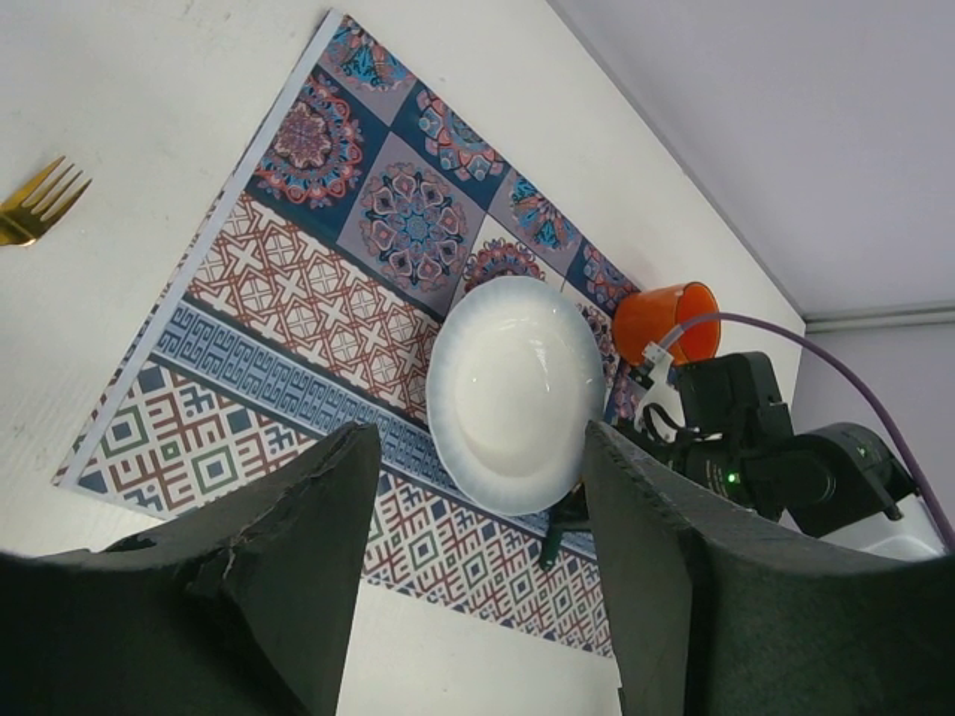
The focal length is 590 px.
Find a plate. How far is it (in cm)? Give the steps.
Pixel: (515, 373)
Edges: (473, 501), (550, 288)
Apparent size = sqrt((550 - 473)^2 + (501 - 288)^2) = 226 px
Real size: about 20.4 cm
Distance = focal length * real size / apparent size = 590 * 20.4 / 226 = 53.3 cm
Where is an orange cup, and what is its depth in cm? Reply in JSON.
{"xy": [645, 316], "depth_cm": 61.4}
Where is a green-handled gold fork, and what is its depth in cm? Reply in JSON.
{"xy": [35, 208], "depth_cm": 33.5}
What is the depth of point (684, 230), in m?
0.757
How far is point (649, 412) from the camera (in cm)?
54.2
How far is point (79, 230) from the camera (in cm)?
35.0
